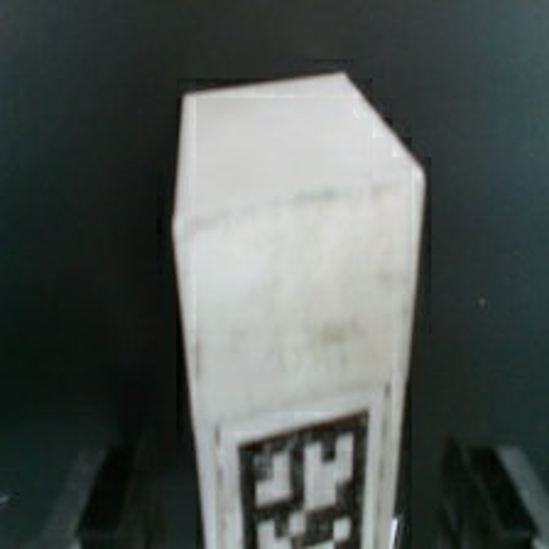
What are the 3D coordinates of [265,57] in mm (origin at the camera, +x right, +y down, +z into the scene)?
(-2, -22, 72)

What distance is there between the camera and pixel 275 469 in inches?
2.63

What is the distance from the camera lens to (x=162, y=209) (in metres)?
0.076

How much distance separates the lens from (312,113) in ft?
0.227

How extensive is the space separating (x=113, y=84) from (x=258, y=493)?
4.8 centimetres

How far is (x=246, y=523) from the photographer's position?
0.227 ft

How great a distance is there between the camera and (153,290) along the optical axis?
0.263ft

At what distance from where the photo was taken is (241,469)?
0.066m

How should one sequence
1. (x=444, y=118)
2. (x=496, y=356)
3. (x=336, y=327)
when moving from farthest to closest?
1. (x=496, y=356)
2. (x=444, y=118)
3. (x=336, y=327)

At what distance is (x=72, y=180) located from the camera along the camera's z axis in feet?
0.234

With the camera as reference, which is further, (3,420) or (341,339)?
(3,420)

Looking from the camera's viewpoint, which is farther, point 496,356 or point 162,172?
point 496,356

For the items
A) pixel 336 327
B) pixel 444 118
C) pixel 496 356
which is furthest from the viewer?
pixel 496 356

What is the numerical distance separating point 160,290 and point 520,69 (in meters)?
0.080

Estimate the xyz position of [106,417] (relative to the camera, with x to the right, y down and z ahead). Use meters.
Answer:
(-0.038, 0.018, 0.087)

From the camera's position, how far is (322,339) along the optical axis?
61 millimetres

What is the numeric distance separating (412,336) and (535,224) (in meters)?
0.033

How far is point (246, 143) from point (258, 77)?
12mm

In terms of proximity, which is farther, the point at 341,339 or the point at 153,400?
the point at 153,400

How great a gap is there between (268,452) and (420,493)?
0.067 metres

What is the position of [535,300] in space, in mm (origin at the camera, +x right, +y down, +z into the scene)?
(67, 4, 101)

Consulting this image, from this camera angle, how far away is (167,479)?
9.4 centimetres
